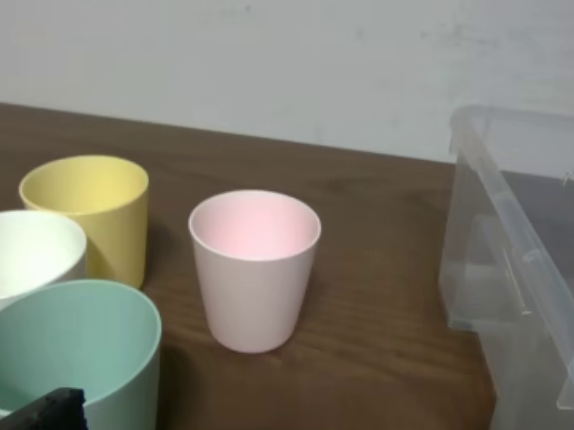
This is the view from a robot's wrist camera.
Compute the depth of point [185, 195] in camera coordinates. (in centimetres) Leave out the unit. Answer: 50
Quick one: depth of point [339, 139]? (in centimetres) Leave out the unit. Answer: 61
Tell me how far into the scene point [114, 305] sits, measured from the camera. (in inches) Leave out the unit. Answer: 10
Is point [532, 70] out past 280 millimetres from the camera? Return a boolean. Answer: true
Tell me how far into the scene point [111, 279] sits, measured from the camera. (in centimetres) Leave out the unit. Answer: 34
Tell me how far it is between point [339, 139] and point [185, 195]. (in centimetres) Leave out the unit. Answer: 21
